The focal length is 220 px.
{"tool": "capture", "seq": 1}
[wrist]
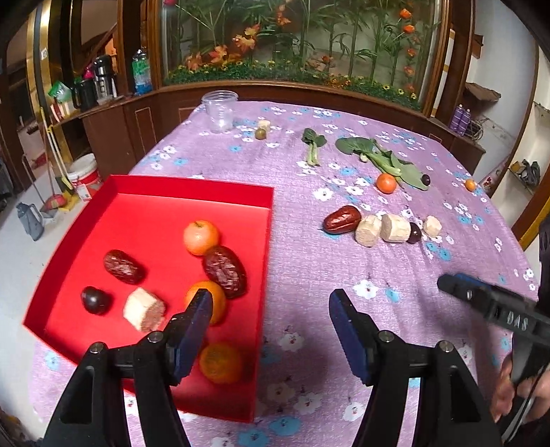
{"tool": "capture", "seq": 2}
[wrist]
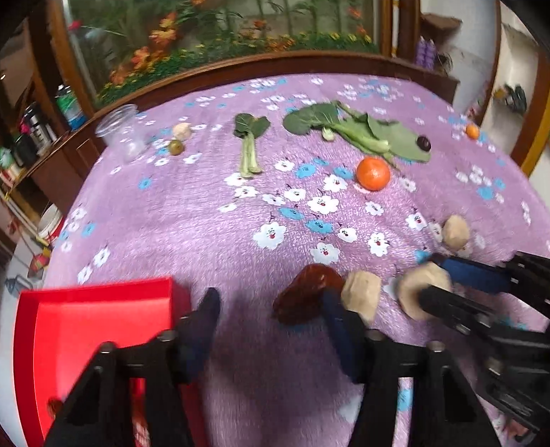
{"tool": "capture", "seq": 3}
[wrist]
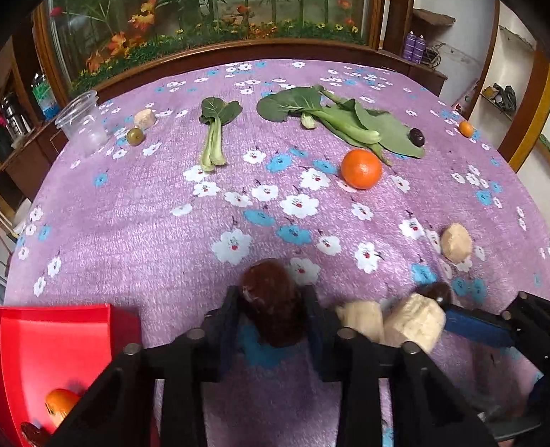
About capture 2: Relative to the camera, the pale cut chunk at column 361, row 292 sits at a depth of 12.1 cm.
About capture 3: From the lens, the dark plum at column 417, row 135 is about 22.0 cm away.
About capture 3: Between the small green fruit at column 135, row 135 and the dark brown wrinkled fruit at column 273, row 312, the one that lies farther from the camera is the small green fruit.
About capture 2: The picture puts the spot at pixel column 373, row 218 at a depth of 18.1 cm.
